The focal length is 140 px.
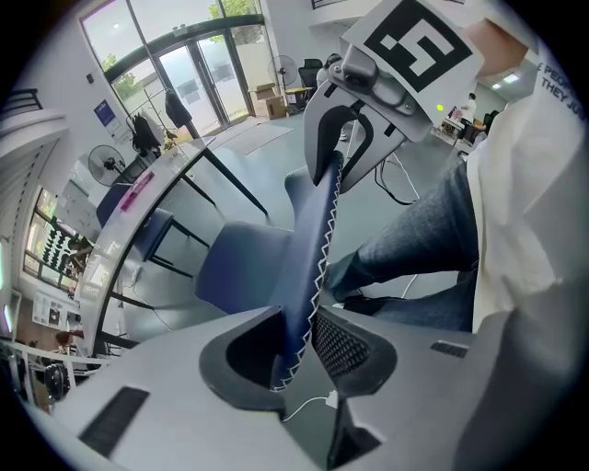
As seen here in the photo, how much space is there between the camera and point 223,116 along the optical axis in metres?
2.529

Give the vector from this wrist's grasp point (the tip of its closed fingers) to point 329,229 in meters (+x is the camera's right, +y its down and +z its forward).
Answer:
(0.024, -0.061, 0.016)

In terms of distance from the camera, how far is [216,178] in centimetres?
164.5

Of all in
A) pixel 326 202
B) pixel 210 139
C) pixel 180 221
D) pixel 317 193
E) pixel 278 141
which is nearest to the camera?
pixel 326 202

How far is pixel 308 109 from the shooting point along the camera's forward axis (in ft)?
0.358

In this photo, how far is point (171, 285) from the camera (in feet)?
3.349

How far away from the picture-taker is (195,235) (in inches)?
39.31

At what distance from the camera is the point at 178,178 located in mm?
496

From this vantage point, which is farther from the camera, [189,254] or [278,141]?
[278,141]

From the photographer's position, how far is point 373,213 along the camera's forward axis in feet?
3.568

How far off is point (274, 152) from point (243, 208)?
101.5cm

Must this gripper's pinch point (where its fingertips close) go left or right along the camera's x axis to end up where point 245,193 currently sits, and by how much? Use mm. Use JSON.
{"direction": "left", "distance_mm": 357}

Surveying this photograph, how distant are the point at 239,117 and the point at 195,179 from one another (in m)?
2.464

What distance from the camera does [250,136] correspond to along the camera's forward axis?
2170 mm

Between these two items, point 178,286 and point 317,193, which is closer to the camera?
point 317,193

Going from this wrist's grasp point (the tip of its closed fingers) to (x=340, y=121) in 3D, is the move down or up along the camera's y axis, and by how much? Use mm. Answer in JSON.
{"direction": "up", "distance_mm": 199}

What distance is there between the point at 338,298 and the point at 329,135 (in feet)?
2.905

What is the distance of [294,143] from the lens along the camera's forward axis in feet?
5.882

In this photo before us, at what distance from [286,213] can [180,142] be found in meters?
3.493

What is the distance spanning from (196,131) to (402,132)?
4.099 meters

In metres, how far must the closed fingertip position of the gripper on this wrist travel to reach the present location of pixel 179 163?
0.729

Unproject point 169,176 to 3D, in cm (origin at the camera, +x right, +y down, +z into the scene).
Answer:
(-50.0, -25.0, 42.2)

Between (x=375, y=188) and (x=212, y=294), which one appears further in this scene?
(x=375, y=188)

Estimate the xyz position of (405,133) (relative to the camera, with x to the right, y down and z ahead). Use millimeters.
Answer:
(104, -97, 90)

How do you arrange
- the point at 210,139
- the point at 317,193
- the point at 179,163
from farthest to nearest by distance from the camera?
the point at 210,139 → the point at 179,163 → the point at 317,193

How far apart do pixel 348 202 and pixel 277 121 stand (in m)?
2.572

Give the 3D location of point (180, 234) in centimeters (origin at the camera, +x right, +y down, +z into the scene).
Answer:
(-122.3, -4.2, 126.4)
